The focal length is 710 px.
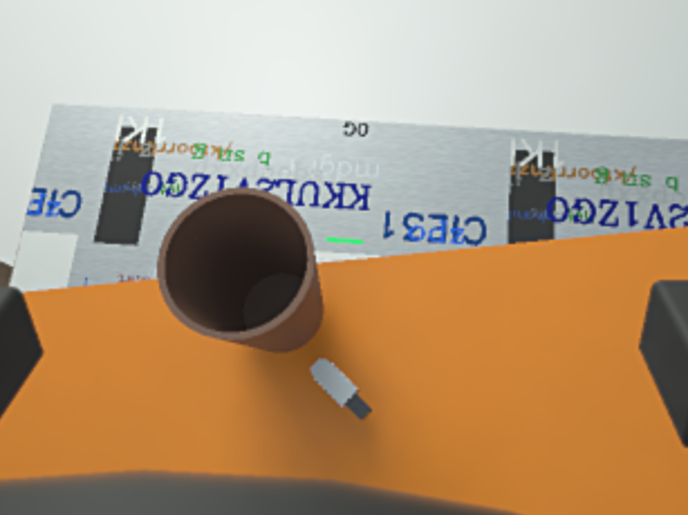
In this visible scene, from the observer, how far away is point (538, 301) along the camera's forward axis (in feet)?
1.25

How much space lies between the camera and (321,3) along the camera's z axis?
4.387 feet

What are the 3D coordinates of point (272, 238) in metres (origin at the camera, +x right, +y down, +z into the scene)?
(-0.035, -0.009, 0.352)

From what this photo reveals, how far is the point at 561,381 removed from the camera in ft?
1.21

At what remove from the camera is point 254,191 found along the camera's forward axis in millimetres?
309

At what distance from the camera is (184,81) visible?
51.97 inches

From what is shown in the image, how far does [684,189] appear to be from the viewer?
0.39m

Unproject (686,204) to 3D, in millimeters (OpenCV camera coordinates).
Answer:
(193, -30, 387)

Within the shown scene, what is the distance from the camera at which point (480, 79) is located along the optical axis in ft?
4.13

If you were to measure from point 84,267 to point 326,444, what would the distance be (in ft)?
0.56

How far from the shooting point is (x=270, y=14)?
1.34 meters
